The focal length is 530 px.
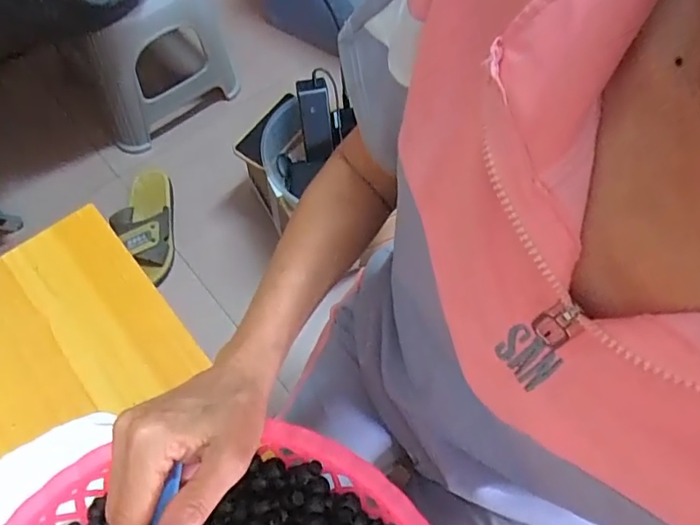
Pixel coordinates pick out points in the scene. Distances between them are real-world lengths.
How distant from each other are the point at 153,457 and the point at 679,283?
0.24 meters

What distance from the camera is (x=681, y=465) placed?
22.9cm

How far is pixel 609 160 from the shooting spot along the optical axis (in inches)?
8.17

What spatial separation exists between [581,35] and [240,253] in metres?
0.91

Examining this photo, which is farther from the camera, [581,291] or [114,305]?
[114,305]

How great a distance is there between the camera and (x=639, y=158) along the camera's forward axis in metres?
0.20

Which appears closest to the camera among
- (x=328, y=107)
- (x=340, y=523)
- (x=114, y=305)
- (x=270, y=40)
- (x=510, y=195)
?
(x=510, y=195)

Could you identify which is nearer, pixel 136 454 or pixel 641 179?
pixel 641 179

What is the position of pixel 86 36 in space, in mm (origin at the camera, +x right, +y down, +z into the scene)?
(-464, -397, 897)

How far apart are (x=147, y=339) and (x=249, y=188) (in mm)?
681

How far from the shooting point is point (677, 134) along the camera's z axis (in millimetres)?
190

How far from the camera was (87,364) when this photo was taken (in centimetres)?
44.5

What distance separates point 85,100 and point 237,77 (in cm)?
33.1

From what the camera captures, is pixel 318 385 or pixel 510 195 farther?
pixel 318 385

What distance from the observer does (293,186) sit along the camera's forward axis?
906 mm

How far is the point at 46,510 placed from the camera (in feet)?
1.01

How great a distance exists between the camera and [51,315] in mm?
453

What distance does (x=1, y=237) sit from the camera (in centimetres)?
101.0

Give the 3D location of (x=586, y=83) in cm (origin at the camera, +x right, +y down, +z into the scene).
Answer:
(8.7, -6.6, 20.0)

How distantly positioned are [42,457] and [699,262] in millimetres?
447

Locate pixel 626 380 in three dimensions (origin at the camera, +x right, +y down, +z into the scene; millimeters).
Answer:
(125, 54, 249)

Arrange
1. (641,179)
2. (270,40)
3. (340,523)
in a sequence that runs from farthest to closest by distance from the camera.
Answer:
(270,40) → (340,523) → (641,179)

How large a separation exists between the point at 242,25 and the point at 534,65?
1253mm
